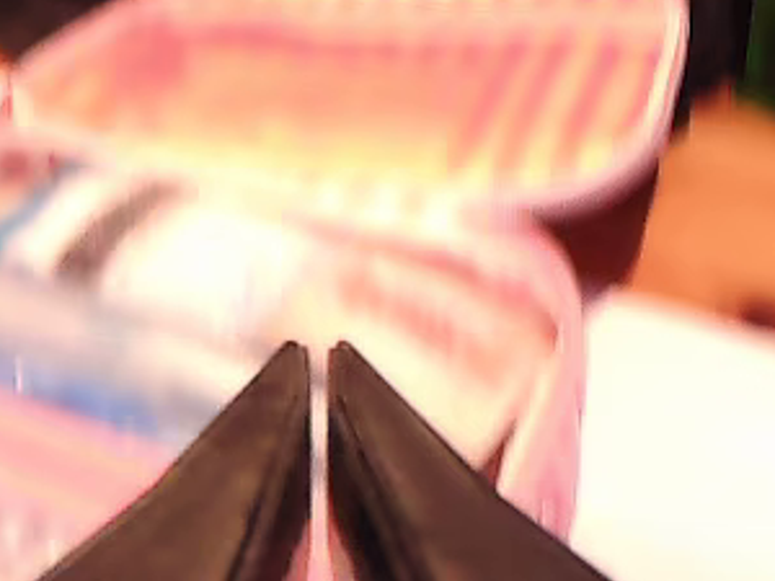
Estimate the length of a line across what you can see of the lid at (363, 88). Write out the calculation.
Actual size ≈ 24.4 cm
Endpoints: (27, 101), (678, 77)
Apparent size = sqrt((678 - 27)^2 + (101 - 77)^2) = 651 px
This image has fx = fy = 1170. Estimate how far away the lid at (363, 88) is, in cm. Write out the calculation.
Depth = focal length * actual size / apparent size = 1170 * 24.4 / 651 = 43.9 cm
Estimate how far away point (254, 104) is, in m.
0.466
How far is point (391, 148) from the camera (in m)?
0.422
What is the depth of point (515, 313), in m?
0.350
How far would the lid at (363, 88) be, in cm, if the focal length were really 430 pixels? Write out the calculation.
Depth = focal length * actual size / apparent size = 430 * 24.4 / 651 = 16.1 cm
